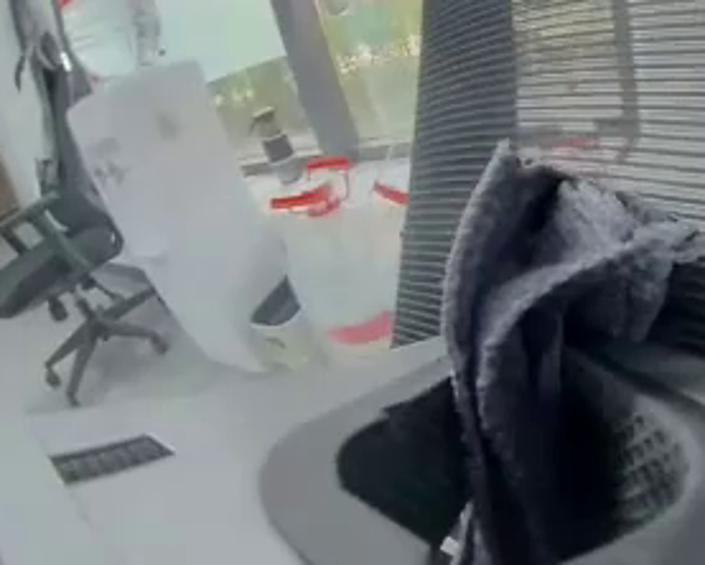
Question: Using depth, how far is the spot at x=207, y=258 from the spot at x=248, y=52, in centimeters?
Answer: Roughly 74.9 cm.

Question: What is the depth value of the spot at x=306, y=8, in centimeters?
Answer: Roughly 105.9 cm.

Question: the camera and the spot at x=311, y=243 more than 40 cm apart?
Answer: Yes.

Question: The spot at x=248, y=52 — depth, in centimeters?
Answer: Roughly 132.0 cm.

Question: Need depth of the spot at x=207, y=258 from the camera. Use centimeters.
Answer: Roughly 115.7 cm.

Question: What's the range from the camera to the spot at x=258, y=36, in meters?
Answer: Roughly 1.248 m.

